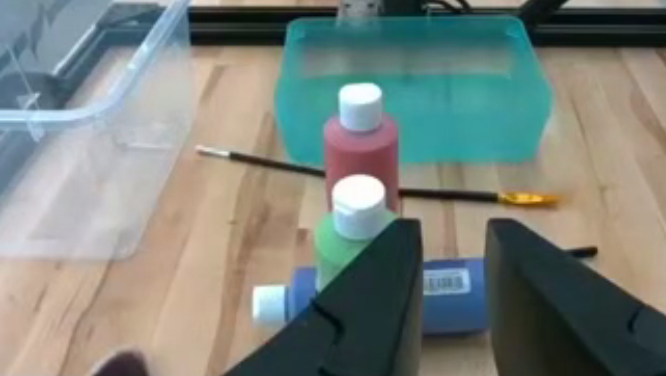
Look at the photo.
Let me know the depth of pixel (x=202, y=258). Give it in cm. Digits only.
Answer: 54.8
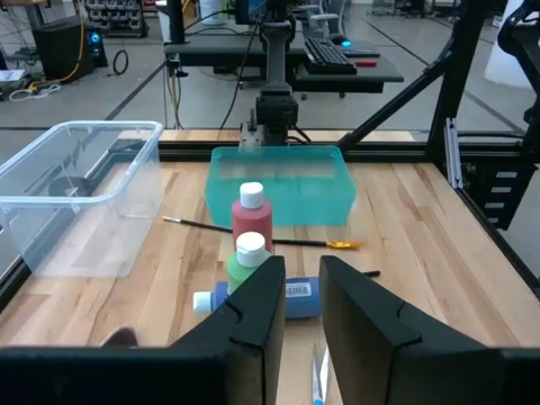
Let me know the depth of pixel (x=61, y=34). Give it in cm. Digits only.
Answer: 411.6
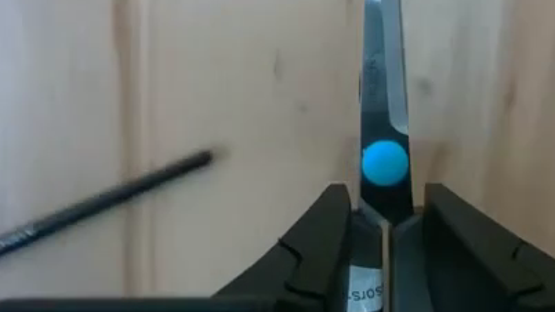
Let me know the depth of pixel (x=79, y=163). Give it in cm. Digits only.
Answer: 13.2
